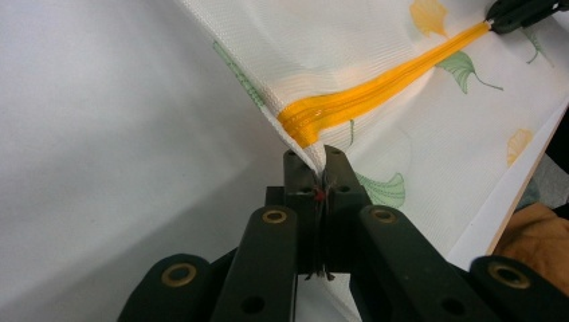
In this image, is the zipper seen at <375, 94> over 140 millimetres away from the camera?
Yes.

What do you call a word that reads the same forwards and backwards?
It is called a palindrome.

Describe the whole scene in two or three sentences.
A white mesh-like fabric item with green and yellow leaf prints and a bright yellow-orange zipper lies over a plain pale surface. The black jaws of a gripper reach up from the bottom to its corner. Another black object is at the zipper's far end in the top right, and something brown shows at the lower right edge.

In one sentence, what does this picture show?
A black gripper is at the corner of a white, leaf-patterned fabric item with a yellow-orange zipper.

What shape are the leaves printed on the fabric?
Fan-shaped

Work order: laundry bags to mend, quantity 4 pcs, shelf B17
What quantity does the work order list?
4 pcs

